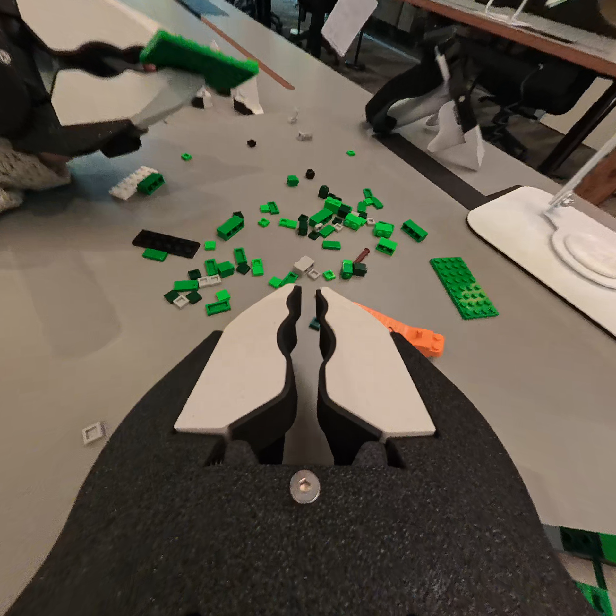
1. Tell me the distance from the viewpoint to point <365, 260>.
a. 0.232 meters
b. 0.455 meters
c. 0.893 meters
a.
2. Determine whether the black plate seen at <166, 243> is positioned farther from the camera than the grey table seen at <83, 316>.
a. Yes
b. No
a.
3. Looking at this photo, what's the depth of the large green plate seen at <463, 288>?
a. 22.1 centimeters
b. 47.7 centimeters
a.
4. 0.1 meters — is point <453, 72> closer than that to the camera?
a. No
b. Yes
a.
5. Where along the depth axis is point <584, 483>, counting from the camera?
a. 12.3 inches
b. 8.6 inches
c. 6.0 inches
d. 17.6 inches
c.
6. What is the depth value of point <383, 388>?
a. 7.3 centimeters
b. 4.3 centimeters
a.
